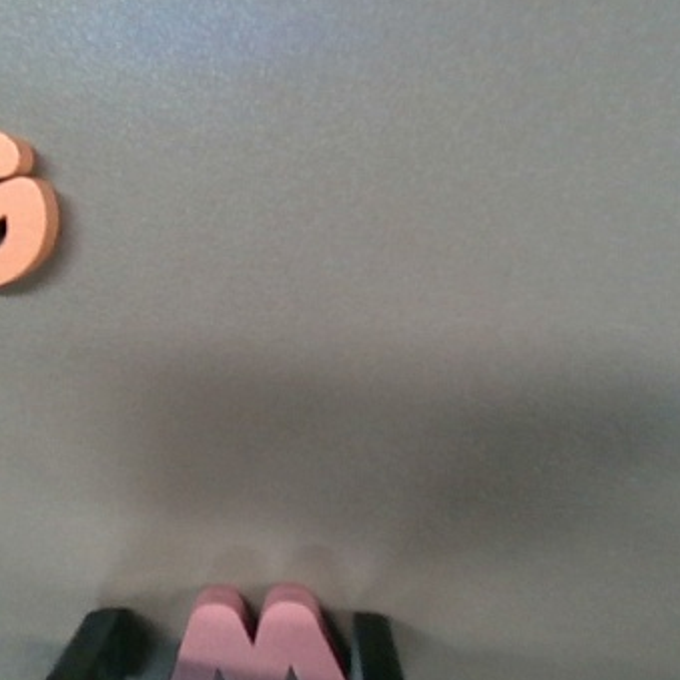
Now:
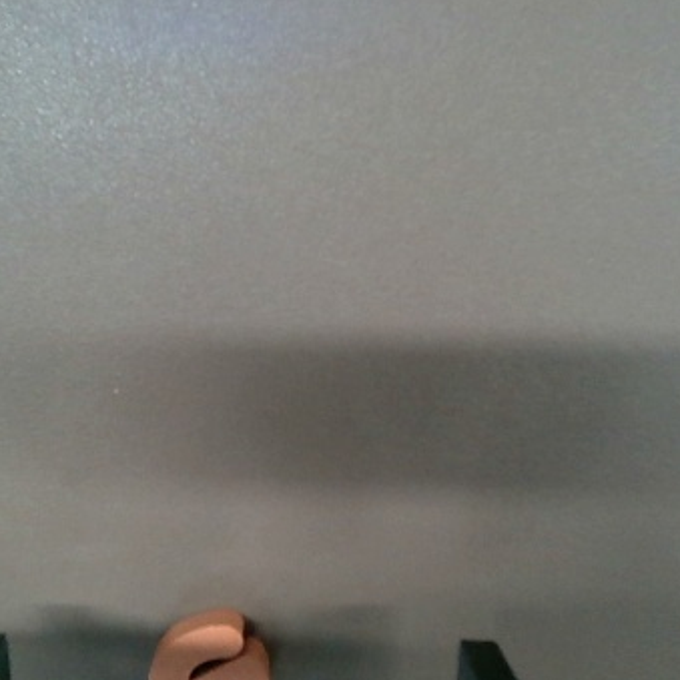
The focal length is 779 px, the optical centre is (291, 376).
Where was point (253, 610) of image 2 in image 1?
[47, 143]
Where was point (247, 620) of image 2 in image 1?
[38, 156]
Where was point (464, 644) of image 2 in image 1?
on the gripper
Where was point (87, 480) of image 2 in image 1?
out of view
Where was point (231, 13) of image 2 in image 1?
out of view
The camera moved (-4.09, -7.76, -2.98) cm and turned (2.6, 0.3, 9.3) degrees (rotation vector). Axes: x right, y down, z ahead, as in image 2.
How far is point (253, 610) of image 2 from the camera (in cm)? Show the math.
Match in image 1: (47, 143)
Lens distortion: small
Without the rotation = (47, 143) rotated by (-2.6, -0.3, -9.3) degrees = (14, 223)
Disparity in y = 223 − 610 = -387 px
Pixels from centre = 223 − 376 = -153 px
Depth = (focal length × move down − pixels from centre × move ahead) ÷ disparity = (779 × (-7.76) − (-153) × (-2.98)) ÷ (-387) = (-6045.04 − 455.94) ÷ (-387) = -6500.98 ÷ (-387) = 16.8 cm
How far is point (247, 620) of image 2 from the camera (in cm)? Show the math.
Match in image 1: (38, 156)
Lens distortion: small
Without the rotation = (38, 156) rotated by (-2.6, -0.3, -9.3) degrees = (7, 237)
Disparity in y = 237 − 620 = -383 px
Pixels from centre = 237 − 376 = -139 px
Depth = (focal length × move down − pixels from centre × move ahead) ÷ disparity = (779 × (-7.76) − (-139) × (-2.98)) ÷ (-383) = (-6045.04 − 414.22) ÷ (-383) = -6459.26 ÷ (-383) = 16.9 cm
